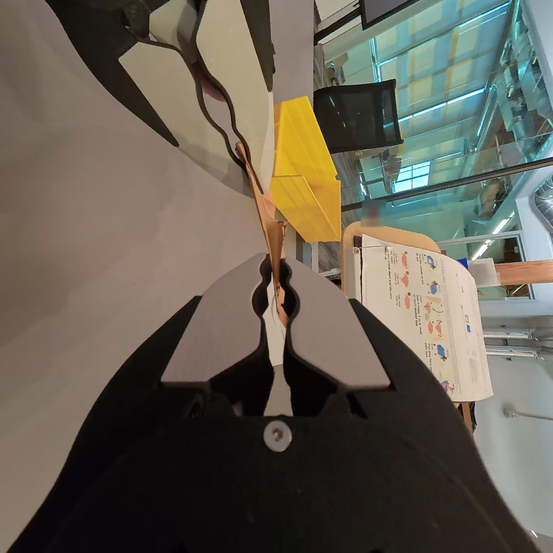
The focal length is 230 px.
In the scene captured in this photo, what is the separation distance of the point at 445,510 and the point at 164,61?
0.593 ft

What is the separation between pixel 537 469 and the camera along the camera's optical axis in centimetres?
306.4

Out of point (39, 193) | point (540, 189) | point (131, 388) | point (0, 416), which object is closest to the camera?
point (131, 388)

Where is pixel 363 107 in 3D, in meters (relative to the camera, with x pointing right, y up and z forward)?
(0.455, 0.881, 1.212)

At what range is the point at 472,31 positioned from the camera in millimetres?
3769

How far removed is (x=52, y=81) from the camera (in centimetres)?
19.9

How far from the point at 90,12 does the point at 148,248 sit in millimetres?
192

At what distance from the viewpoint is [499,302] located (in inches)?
126.02

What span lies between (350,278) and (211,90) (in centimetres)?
33.0

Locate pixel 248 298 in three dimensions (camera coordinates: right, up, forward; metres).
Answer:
(-0.011, -0.009, 0.092)

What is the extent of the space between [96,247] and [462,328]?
0.605 meters

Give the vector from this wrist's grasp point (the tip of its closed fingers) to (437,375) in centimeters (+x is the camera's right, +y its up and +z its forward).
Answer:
(28.5, -18.6, 26.8)

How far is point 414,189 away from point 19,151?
1.995m

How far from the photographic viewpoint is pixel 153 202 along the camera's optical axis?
0.890 ft

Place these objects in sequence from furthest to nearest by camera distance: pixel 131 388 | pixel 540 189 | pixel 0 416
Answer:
pixel 540 189
pixel 0 416
pixel 131 388

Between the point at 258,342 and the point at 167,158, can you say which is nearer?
the point at 258,342

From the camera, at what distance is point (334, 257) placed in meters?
3.645

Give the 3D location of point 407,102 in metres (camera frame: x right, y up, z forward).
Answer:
(2.754, 3.653, 4.860)

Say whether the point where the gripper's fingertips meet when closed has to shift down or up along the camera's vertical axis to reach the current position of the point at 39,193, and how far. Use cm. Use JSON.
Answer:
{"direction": "up", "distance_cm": 5.5}

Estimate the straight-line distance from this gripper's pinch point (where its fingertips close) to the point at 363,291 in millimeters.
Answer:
312

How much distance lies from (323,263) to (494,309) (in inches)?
97.06

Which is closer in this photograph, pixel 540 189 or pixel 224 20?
pixel 224 20

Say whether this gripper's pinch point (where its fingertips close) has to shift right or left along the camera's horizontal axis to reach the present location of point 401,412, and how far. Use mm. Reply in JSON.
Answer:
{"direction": "right", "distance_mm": 31}

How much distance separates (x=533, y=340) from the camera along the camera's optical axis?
3.280 meters

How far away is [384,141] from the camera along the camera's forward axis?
44.05 inches

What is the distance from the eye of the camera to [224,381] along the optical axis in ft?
0.210

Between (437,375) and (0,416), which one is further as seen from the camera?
(437,375)
